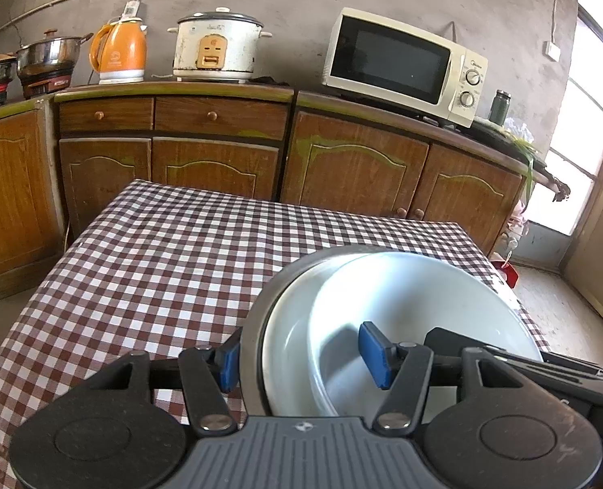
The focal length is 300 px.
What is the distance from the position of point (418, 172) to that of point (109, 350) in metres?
0.821

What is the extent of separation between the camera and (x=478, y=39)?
3.079ft

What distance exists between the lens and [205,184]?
2.695ft

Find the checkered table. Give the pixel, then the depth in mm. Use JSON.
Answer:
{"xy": [166, 250], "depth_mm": 471}

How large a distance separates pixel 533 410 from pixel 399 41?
0.892 metres

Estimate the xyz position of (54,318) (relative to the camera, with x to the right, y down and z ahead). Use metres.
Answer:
(-0.329, 0.092, 0.291)

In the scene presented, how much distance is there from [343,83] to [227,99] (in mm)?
313

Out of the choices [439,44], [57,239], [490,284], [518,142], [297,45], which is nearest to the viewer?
[490,284]

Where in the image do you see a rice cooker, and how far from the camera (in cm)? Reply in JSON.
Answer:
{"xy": [217, 44], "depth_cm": 70.2}

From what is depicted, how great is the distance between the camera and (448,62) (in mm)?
677

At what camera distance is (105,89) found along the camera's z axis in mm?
646

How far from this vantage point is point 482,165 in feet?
2.519

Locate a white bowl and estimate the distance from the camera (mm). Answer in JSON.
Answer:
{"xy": [420, 295], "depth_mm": 164}

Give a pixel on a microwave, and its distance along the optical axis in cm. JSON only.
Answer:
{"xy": [404, 64], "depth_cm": 70.4}

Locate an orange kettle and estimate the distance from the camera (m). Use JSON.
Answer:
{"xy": [120, 52], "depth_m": 0.683}

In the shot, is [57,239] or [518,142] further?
[57,239]

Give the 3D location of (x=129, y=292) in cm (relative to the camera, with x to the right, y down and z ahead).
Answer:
(-24.6, 6.5, 37.6)

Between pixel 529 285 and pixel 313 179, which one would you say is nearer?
pixel 313 179

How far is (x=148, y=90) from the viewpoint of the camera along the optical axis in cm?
66.8

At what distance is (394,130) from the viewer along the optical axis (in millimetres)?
734

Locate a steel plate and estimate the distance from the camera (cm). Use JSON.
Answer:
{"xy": [254, 331], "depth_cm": 11.7}

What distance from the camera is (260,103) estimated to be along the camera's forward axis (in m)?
0.712

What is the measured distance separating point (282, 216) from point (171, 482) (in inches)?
24.06
